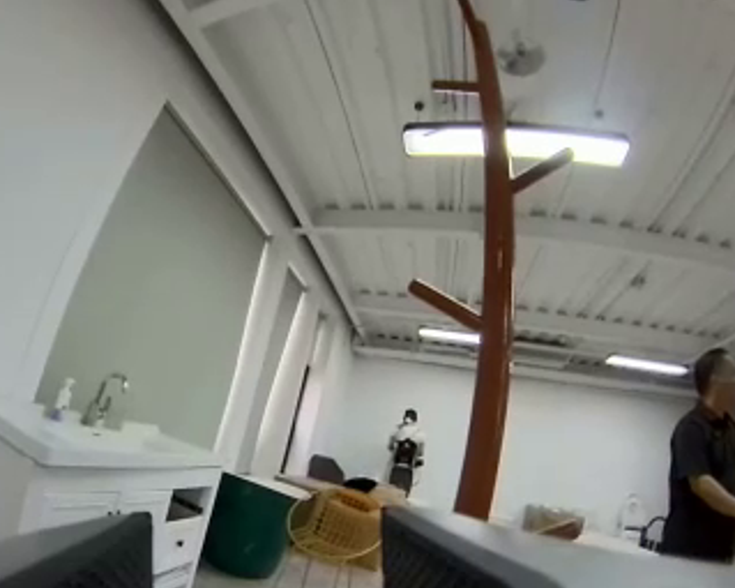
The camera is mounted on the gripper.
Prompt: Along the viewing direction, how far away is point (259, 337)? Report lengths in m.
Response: 2.525 metres.

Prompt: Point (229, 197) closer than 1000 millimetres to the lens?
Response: No.

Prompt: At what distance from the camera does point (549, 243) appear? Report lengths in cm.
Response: 258.4 centimetres.

